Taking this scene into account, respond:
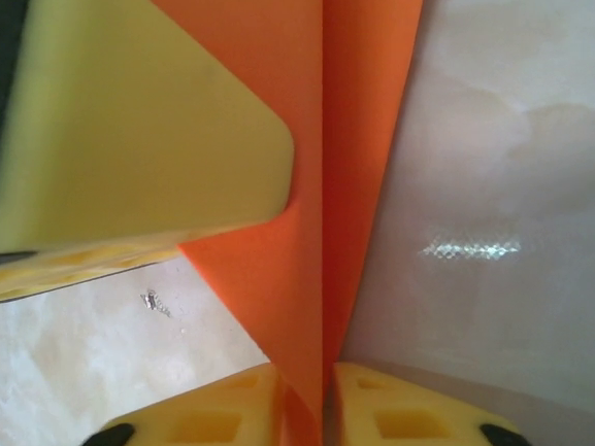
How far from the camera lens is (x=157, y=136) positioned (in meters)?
0.042

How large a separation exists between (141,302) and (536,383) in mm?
116

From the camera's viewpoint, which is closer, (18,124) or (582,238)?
(18,124)

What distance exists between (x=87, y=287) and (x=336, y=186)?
0.118m

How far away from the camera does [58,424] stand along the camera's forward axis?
16.4 centimetres

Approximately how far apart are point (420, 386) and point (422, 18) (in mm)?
77

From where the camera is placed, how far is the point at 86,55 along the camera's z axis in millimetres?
36

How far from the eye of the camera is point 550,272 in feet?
0.236

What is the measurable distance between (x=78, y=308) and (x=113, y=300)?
0.024 m

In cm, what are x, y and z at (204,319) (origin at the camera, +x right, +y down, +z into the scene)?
(-2.7, 2.9, 12.0)

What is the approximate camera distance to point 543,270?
0.072 m

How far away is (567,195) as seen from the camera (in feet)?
0.233

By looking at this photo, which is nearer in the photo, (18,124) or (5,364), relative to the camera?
(18,124)

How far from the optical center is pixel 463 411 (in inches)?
2.61

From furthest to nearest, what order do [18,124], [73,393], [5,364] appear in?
[5,364], [73,393], [18,124]

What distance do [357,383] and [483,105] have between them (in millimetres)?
60

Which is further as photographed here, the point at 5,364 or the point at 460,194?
the point at 5,364

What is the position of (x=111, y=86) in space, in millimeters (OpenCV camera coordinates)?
(-17, -13, 38)

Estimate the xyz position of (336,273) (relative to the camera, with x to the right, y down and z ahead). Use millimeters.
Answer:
(9, 11, 88)

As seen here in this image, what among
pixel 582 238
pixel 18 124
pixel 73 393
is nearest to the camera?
pixel 18 124

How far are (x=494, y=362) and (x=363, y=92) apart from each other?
0.194 ft

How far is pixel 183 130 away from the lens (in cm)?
4.4

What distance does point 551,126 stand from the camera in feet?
0.240
